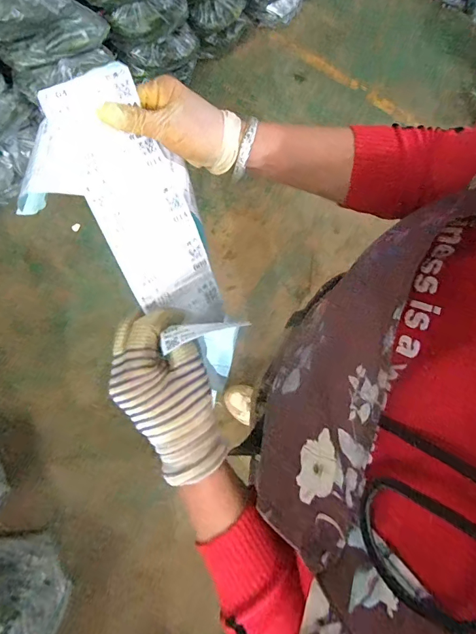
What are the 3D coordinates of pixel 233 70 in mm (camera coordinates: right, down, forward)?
(-21, -1133, 1550)

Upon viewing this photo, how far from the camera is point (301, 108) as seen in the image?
1596mm

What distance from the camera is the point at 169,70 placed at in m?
1.353

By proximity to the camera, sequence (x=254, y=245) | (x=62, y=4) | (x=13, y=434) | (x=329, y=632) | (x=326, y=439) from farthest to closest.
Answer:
(x=254, y=245) → (x=13, y=434) → (x=62, y=4) → (x=326, y=439) → (x=329, y=632)

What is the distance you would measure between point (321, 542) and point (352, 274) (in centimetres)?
16.3

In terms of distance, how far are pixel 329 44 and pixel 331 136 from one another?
1.752 m

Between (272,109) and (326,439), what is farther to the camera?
(272,109)

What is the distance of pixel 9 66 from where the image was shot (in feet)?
3.558

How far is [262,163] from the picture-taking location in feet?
1.097

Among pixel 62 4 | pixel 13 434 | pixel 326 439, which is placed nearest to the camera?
pixel 326 439

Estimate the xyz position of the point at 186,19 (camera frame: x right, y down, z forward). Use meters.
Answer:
(-0.206, -1.164, 1.274)

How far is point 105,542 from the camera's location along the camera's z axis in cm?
127.9

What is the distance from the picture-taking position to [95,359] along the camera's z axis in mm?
1352

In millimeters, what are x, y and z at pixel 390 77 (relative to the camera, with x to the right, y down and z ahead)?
(753, -1186, 1688)

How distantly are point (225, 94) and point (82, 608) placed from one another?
1783 mm

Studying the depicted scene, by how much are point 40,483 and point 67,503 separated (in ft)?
0.310

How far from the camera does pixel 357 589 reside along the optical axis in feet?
0.712

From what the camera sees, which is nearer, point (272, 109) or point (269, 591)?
point (269, 591)

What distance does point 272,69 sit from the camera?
1623 millimetres

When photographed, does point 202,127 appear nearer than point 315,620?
No

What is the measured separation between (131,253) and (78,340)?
113.0 cm

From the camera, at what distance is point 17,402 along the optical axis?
1318 millimetres

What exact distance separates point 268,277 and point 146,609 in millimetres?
971
